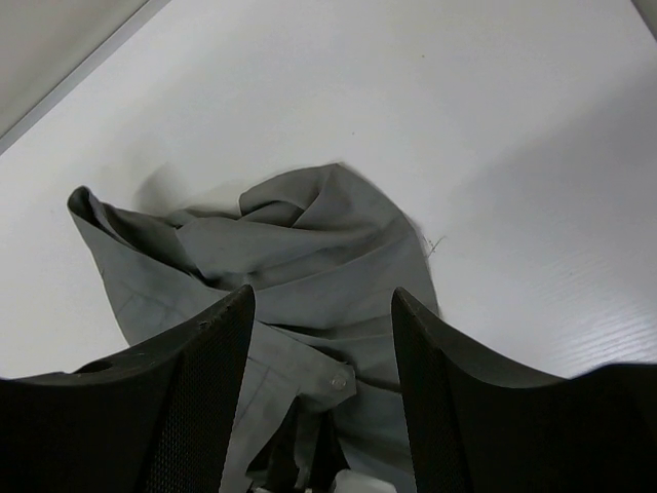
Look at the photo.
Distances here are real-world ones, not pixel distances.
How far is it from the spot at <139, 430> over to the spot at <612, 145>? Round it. About 39 cm.
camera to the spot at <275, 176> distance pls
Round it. Depth: 41 cm.
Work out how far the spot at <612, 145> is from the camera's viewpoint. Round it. Close to 33 cm.
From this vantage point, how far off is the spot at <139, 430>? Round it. Roughly 6 cm.
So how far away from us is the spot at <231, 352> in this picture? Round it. It's about 12 cm away.
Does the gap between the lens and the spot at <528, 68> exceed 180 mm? Yes.
